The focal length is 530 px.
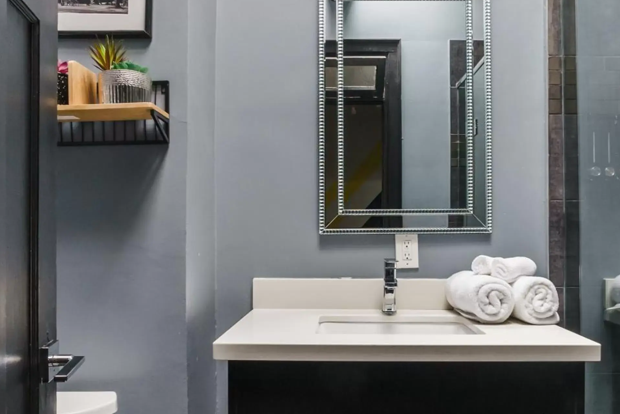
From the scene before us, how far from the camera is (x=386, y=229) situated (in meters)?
1.67

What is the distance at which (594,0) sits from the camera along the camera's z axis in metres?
1.48

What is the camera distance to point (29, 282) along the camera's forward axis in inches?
33.2

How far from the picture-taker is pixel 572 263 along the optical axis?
5.20 feet

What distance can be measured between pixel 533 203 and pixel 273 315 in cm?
89

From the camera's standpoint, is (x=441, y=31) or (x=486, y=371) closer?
(x=486, y=371)

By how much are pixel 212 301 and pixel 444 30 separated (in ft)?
3.64

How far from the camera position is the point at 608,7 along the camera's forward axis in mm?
1405

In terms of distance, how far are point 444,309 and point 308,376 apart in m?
0.59

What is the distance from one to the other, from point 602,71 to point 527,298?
2.17 ft

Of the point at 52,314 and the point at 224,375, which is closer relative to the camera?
the point at 52,314

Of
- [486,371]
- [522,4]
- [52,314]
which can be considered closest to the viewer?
[52,314]

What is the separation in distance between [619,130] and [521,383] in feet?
2.33

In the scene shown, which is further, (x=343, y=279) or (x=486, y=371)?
(x=343, y=279)

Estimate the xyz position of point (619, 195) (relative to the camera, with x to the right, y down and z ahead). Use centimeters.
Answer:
(81, -3, 135)

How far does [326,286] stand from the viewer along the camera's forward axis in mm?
1637

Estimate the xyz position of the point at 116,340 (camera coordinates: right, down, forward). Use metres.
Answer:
(-0.51, 0.35, 1.43)

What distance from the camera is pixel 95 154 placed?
1471mm

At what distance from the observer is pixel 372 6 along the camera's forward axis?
5.55 ft

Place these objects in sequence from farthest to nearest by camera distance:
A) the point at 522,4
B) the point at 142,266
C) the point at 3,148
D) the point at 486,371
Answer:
the point at 522,4, the point at 142,266, the point at 486,371, the point at 3,148

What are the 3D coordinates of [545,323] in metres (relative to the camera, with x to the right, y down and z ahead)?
(0.62, 0.31, 1.36)

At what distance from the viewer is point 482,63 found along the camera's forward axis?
1679 mm

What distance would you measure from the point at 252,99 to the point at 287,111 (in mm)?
117
